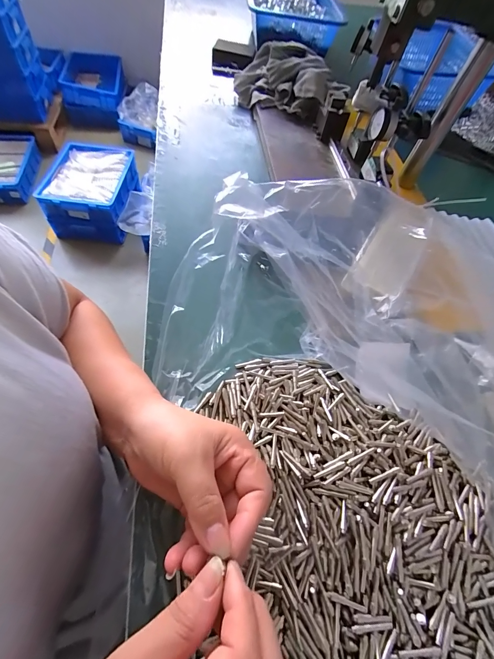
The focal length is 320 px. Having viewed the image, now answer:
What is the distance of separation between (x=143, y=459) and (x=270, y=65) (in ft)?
2.491

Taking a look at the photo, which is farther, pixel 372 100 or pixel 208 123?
pixel 208 123

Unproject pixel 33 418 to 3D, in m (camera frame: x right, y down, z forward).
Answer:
(-0.132, 0.055, 0.195)

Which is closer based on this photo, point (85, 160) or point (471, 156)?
point (471, 156)

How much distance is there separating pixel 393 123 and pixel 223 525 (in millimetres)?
486

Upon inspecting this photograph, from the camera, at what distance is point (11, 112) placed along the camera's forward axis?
5.521ft

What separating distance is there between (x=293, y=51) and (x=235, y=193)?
0.568 metres

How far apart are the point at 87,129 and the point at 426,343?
2359 millimetres

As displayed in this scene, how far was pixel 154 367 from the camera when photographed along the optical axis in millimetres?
326

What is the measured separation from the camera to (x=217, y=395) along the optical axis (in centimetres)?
31.5

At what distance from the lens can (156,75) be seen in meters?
2.070

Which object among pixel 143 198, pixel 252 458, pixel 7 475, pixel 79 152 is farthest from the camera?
pixel 79 152

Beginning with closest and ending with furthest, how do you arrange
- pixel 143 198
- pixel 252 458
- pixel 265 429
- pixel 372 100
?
1. pixel 252 458
2. pixel 265 429
3. pixel 372 100
4. pixel 143 198

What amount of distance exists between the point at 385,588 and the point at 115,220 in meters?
1.440

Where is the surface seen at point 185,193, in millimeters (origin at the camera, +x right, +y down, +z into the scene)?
(-98, -218, 506)

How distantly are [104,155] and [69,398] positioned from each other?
155.4 cm

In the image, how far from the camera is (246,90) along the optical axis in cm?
68.2

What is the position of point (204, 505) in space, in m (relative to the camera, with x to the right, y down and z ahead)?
(-0.027, 0.109, 0.196)

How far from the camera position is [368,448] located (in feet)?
0.932

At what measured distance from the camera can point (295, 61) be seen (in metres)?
0.610

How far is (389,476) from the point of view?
10.54 inches

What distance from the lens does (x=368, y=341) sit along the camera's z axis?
34.3 centimetres
